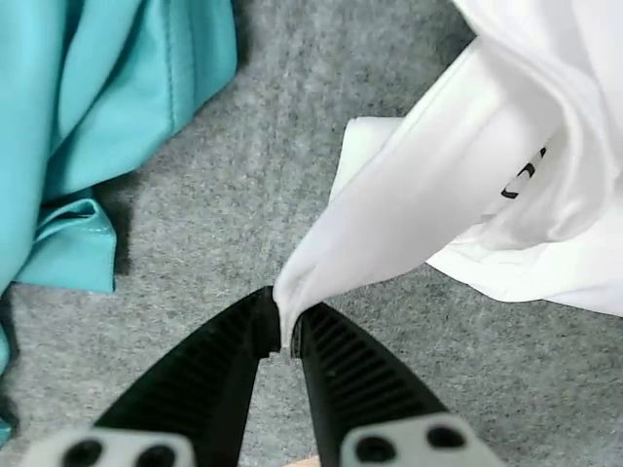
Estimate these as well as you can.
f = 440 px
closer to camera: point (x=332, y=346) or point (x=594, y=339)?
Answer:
point (x=332, y=346)
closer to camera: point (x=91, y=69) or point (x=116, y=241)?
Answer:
point (x=91, y=69)
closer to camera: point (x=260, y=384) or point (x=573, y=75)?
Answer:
point (x=573, y=75)
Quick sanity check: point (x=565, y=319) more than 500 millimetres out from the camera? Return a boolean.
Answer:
False
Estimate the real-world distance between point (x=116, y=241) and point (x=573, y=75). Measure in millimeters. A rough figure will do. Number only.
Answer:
168
